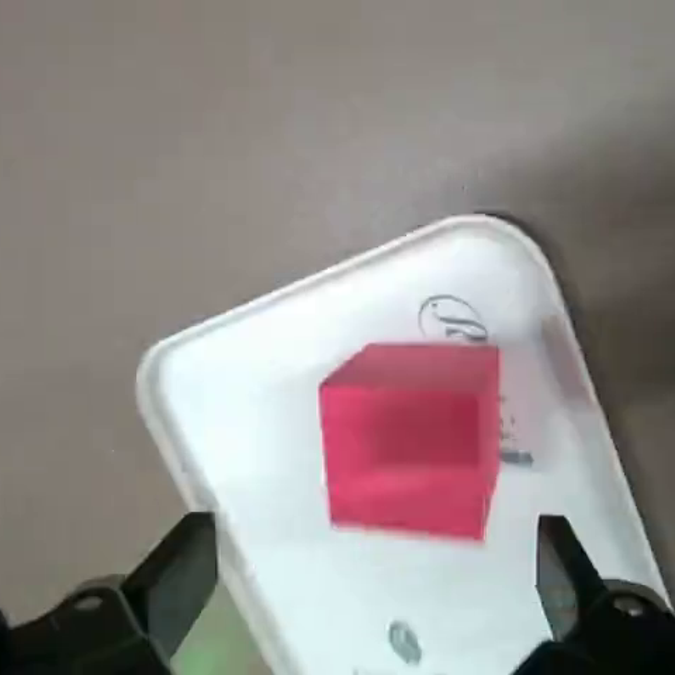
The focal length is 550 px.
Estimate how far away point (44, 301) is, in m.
0.308
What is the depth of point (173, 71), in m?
0.251
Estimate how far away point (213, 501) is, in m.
0.313
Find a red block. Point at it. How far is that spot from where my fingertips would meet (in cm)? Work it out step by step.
Where the fingertips would meet: pixel (379, 522), depth ≈ 15.6 cm
Red block: pixel (411, 411), depth ≈ 19.9 cm
Ahead = object depth - fingertip depth = 19.9 - 15.6 = 4.3 cm
Right of the fingertips ≈ 0.9 cm
Down from the fingertips ≈ -2.7 cm
Distance = √(ahead² + right² + down²) = √(4.3² + 0.9² + (-2.7)²) = 5.2 cm
